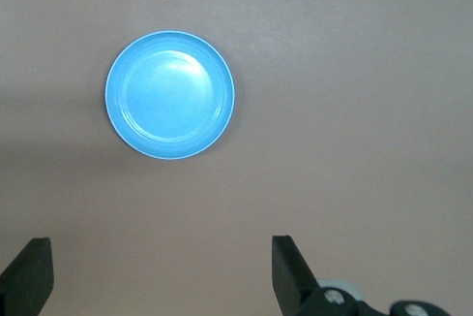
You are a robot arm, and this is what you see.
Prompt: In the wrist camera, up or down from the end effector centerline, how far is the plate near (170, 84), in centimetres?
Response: Estimate: 4.4 cm up.

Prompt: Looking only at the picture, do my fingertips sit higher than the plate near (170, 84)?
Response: No.

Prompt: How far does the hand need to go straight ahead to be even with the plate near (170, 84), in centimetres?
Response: 43.2 cm along the approach axis.

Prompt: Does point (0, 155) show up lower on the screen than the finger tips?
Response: No.

